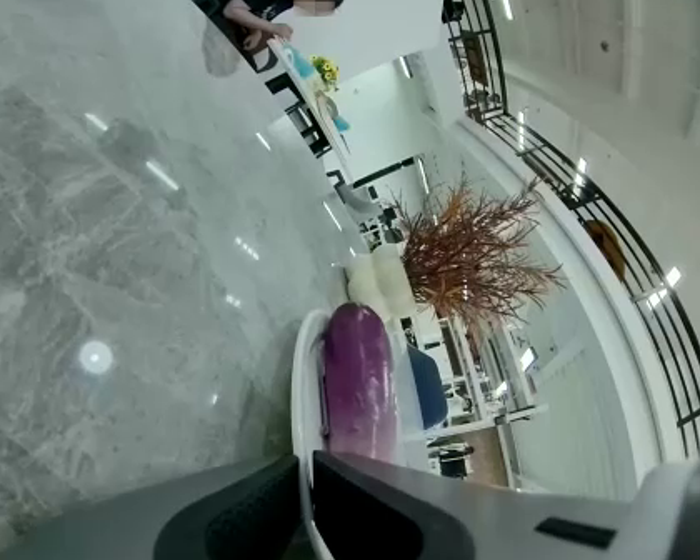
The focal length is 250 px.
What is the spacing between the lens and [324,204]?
1.381 ft

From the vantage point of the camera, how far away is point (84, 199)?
6.3 centimetres

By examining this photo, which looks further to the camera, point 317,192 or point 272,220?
point 317,192

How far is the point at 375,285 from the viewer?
0.337m

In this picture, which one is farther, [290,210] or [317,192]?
[317,192]

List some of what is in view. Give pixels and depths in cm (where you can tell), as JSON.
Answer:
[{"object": "plate", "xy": [305, 380]}, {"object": "eggplant", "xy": [359, 380], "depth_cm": 13.6}]

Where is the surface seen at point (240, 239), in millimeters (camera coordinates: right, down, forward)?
(-69, -28, 155)

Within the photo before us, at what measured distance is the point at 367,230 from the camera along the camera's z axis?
7845 mm

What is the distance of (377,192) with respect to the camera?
840.4 cm

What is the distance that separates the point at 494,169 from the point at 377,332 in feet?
13.853

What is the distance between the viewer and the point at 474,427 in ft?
6.399

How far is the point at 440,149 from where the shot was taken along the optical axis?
557.3 cm

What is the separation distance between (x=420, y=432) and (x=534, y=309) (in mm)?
4032

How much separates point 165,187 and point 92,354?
0.091 meters

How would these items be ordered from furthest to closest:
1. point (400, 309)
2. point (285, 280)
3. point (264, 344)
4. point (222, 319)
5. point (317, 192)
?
point (317, 192), point (400, 309), point (285, 280), point (264, 344), point (222, 319)

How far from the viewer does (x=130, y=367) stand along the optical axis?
0.199 feet

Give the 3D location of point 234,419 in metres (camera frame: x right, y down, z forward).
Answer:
(-0.051, 0.062, 0.094)
